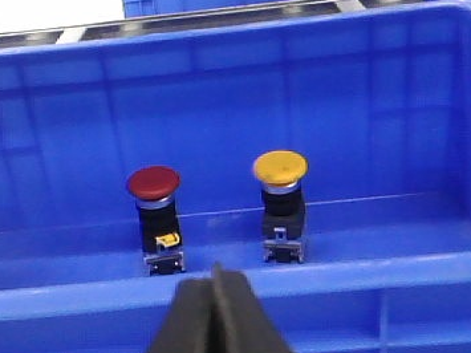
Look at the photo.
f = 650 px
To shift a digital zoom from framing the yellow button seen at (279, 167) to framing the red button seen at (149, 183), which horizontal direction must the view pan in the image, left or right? left
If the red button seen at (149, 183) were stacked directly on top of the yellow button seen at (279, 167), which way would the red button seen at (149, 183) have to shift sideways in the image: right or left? right
